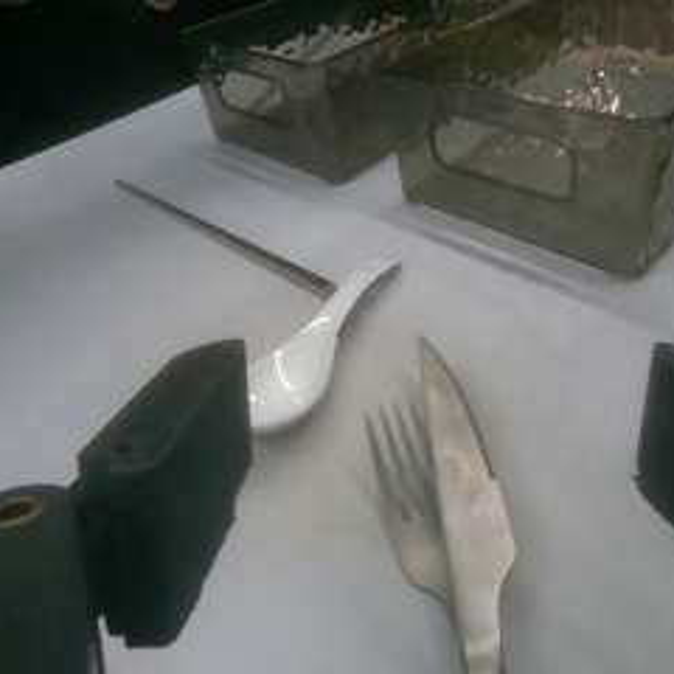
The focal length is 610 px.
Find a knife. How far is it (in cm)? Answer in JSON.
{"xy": [478, 540], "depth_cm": 18.0}
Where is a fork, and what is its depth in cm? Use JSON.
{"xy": [405, 470], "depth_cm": 22.2}
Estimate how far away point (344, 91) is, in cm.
35.7
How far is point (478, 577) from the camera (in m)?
0.173
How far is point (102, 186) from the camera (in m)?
0.437
